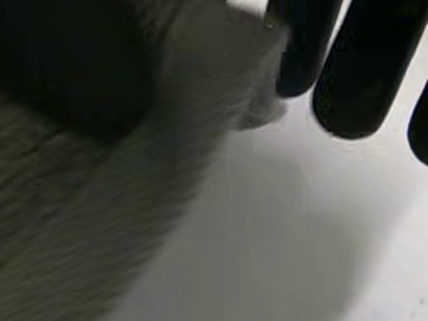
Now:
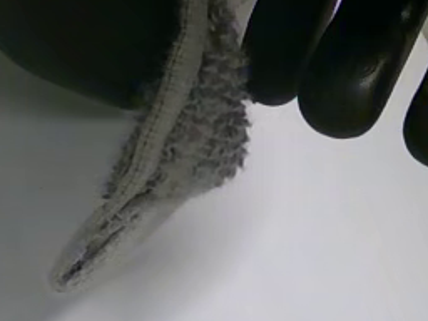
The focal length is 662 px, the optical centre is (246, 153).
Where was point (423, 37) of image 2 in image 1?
out of view
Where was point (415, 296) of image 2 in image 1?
out of view
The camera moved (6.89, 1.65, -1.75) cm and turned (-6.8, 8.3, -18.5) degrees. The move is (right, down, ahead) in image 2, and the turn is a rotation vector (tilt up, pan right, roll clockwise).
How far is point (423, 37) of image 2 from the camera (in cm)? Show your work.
In image 1: out of view, so can't triangulate
Depth: about 64.9 cm
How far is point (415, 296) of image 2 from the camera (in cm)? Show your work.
In image 1: out of view, so can't triangulate
Depth: about 35.3 cm
